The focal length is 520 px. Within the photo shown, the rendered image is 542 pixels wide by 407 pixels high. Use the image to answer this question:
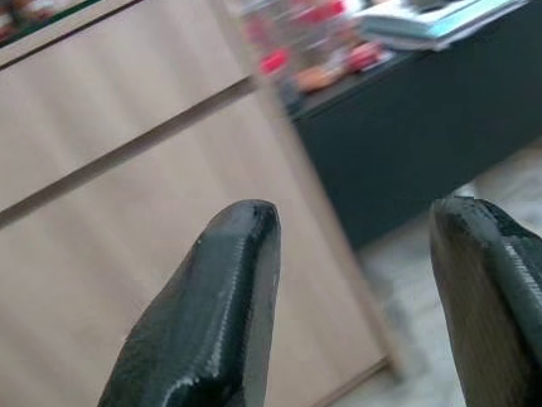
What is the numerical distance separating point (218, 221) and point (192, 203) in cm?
68.6

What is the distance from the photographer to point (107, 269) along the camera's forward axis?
2.509 feet

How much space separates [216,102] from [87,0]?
0.670 ft

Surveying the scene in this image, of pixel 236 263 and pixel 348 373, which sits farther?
pixel 348 373

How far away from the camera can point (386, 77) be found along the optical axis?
3.072 feet

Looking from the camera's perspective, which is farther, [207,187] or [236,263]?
[207,187]

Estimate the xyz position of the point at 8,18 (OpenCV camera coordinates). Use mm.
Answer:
(-347, -246, 694)

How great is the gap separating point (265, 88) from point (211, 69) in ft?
0.27

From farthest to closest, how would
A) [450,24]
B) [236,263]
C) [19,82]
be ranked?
[450,24] > [19,82] > [236,263]

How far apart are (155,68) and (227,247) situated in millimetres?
645

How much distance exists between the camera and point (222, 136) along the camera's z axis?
0.74m

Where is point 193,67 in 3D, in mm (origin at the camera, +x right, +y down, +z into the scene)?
(-104, -183, 690)

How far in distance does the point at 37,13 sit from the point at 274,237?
724 mm

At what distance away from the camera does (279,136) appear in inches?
30.23

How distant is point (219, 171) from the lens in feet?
2.49

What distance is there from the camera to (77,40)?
0.64 m

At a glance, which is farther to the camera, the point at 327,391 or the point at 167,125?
the point at 327,391

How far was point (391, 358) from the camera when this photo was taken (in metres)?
1.00

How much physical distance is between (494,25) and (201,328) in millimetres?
1073

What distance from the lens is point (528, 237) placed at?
73 millimetres

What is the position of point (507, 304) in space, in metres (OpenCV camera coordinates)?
(0.031, 0.013, 0.064)

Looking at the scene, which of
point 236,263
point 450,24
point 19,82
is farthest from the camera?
point 450,24

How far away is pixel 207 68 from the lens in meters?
0.70
